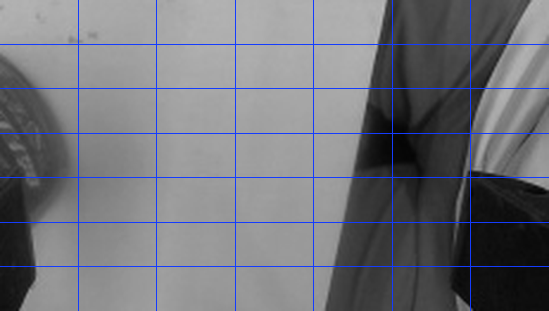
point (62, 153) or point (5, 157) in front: Point (5, 157).
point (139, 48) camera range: 27.0 cm.
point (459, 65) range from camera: 43.5 cm.
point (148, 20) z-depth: 26.8 cm.
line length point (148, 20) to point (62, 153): 8.5 cm.
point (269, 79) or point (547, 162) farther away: Point (547, 162).
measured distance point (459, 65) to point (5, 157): 35.9 cm.
